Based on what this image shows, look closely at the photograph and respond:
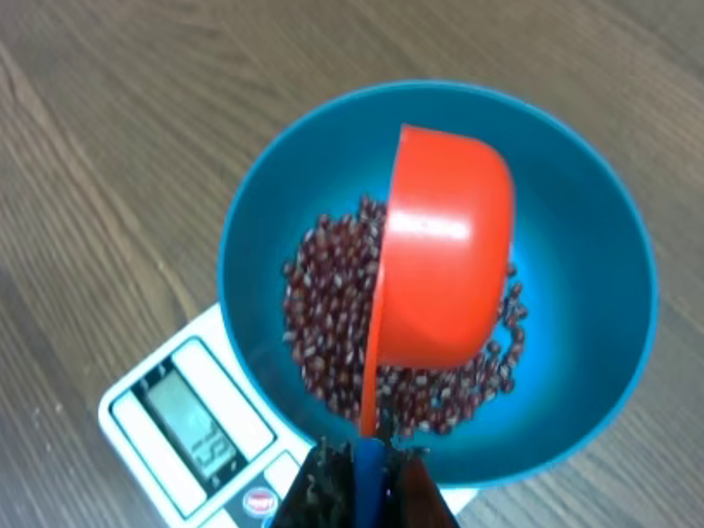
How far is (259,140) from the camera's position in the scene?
360mm

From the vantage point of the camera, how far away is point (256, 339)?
227mm

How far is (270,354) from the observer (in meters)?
0.233

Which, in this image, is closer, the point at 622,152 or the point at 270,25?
the point at 622,152

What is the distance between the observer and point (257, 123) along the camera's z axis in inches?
14.36

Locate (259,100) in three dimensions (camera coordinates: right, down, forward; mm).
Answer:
(-60, -107, 373)

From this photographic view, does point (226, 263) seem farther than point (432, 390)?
No

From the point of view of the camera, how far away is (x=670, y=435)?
0.286m

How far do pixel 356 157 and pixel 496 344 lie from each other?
0.111 m

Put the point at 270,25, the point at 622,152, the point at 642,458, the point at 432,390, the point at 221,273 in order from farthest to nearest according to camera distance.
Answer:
1. the point at 270,25
2. the point at 622,152
3. the point at 642,458
4. the point at 432,390
5. the point at 221,273

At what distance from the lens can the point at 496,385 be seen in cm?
25.5

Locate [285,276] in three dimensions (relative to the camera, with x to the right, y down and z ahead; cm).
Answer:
(-3.1, 0.6, 26.8)

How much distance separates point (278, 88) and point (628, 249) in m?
0.250

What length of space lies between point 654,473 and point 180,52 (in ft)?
1.270

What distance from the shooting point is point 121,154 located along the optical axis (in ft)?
1.164

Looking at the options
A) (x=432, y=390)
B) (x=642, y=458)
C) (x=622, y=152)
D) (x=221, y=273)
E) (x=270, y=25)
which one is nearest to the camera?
(x=221, y=273)

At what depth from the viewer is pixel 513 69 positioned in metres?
0.386

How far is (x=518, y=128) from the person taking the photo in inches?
9.76

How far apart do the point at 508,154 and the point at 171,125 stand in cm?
21.8

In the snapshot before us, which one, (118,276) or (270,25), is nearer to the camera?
(118,276)

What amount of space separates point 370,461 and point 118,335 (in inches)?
10.16

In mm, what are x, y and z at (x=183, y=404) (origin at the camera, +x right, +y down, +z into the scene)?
(-82, 68, 276)

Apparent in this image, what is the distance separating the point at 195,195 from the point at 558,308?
0.217m
